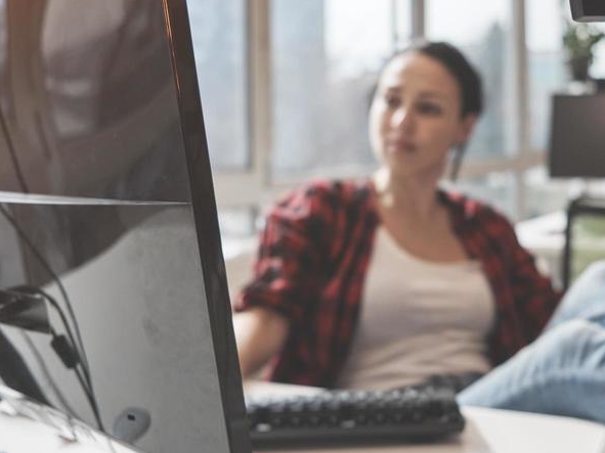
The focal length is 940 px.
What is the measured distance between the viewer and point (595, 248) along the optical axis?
273 cm

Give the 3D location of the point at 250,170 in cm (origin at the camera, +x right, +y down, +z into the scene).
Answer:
(-18, -21, 352)

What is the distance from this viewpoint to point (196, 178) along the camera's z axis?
618mm

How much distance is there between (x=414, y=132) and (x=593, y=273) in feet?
1.91

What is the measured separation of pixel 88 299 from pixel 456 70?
1266 mm

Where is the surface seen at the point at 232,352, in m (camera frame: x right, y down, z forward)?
(-0.04, 0.08, 0.65)

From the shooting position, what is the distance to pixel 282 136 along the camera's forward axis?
3.73 m

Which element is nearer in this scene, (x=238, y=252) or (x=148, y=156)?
(x=148, y=156)

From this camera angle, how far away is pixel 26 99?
0.77 meters

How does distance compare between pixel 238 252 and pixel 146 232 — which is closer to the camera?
pixel 146 232

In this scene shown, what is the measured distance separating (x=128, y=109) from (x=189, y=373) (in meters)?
0.18

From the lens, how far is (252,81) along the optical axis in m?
3.50

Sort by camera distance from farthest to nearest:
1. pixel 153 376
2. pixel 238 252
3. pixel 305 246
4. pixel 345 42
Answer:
1. pixel 345 42
2. pixel 238 252
3. pixel 305 246
4. pixel 153 376

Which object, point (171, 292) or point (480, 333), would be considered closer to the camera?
point (171, 292)

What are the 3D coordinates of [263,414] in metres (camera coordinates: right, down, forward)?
(-0.04, 0.22, 1.14)

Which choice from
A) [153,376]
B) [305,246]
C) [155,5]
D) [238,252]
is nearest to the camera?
[155,5]

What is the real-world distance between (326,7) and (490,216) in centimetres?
221

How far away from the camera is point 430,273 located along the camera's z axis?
1814 millimetres

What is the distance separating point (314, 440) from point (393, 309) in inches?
27.0

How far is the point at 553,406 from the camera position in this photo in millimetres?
1185

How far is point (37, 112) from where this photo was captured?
2.49ft

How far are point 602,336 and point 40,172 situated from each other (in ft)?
2.25

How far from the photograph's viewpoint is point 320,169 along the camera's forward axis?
393cm
